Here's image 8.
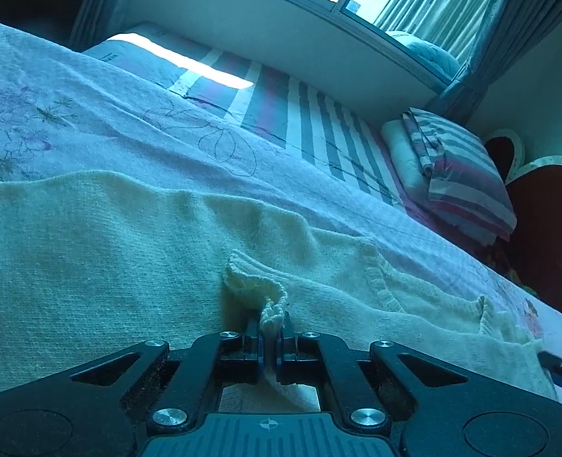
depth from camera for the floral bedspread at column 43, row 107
0.17 m.
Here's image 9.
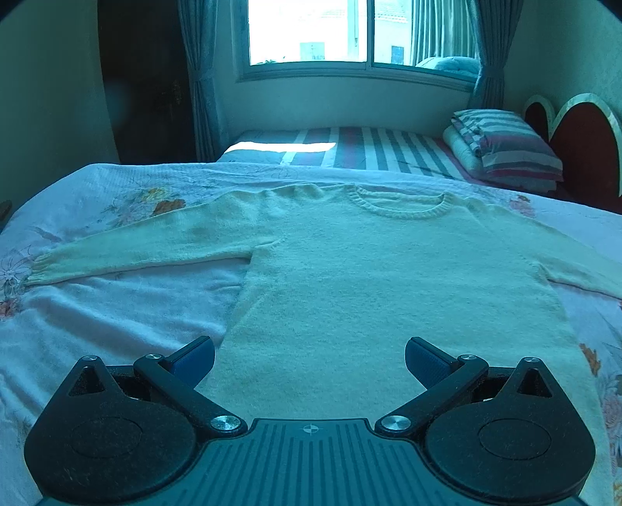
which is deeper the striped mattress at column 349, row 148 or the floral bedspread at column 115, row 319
The striped mattress.
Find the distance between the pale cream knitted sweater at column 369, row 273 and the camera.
0.30 m.
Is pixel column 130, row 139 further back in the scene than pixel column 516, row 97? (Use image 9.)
Yes.
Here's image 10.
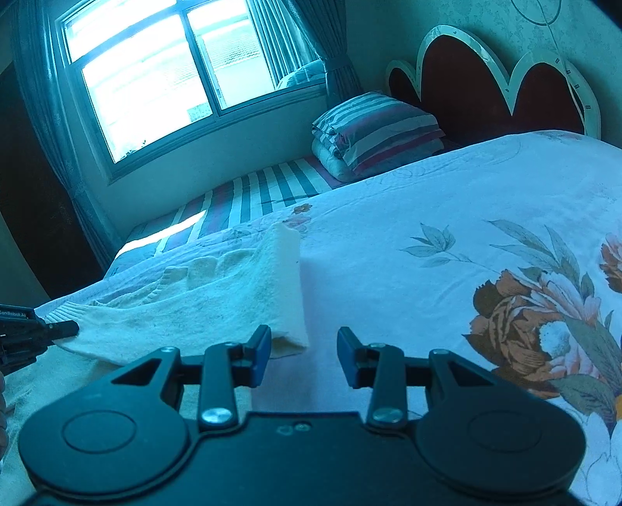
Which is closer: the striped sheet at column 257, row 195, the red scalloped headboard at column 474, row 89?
The red scalloped headboard.
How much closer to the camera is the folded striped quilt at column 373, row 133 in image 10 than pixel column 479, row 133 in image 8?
0.60 m.
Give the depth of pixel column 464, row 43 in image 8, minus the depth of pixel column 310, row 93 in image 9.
0.66 m.
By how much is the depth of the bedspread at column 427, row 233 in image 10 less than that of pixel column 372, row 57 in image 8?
1.28 m.
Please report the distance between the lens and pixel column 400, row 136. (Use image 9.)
1.68 m.
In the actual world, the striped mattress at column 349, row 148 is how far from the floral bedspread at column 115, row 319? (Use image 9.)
1.45 m.
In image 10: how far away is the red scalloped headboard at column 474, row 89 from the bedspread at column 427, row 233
1.15 m.
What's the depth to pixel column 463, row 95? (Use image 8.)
1.56 m.
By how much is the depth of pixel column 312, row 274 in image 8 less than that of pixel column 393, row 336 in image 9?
0.05 m.
